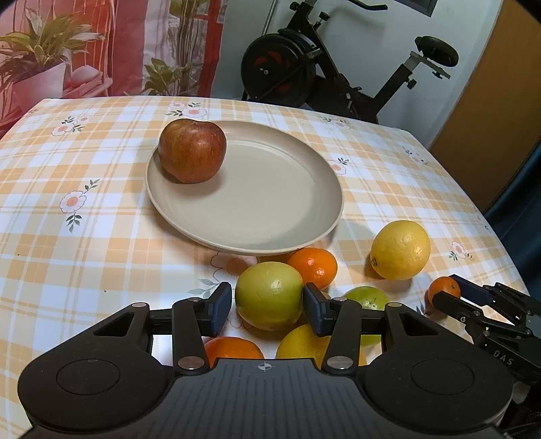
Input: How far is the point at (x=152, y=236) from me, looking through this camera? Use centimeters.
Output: 20.0 centimeters
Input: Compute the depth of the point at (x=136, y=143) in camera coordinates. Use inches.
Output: 10.9 inches
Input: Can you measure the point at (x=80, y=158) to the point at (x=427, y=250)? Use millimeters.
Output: 389 millimeters
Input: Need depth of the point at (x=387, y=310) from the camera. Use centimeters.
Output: 8.9 centimeters
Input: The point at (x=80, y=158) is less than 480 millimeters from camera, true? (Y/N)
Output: Y
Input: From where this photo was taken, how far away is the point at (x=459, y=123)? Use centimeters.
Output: 59.4 centimeters
